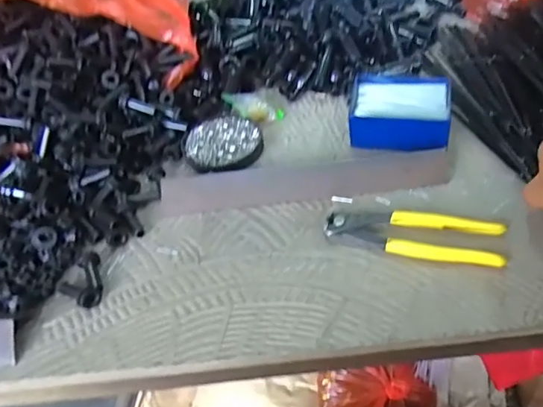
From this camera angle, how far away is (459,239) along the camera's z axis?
0.438 m

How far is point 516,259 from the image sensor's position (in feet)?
1.353

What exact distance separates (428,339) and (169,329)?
20.8 centimetres

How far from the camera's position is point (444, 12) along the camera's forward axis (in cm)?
72.8

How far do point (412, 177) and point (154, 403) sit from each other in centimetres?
97.3

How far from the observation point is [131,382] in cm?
43.0

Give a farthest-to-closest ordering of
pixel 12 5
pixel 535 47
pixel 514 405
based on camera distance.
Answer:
pixel 514 405, pixel 12 5, pixel 535 47

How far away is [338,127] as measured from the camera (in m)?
0.584

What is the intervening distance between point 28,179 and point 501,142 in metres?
0.471

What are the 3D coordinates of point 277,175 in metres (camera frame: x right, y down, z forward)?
(0.010, -0.030, 0.551)

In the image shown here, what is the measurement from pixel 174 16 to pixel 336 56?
0.654 ft

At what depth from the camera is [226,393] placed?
1105mm

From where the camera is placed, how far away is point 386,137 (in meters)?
0.534

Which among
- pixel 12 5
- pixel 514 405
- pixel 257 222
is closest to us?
pixel 257 222

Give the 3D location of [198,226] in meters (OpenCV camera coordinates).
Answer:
(-0.066, 0.021, 0.514)

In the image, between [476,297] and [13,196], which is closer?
[476,297]

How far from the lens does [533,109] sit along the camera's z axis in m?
0.507

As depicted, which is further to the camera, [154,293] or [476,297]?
[154,293]

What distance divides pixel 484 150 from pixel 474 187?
0.050 meters

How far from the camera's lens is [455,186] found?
19.24 inches

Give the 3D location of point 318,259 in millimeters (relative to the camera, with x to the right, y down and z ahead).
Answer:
(45, 50, 457)

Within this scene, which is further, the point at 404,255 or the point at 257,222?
the point at 257,222

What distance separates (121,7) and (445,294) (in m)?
0.460
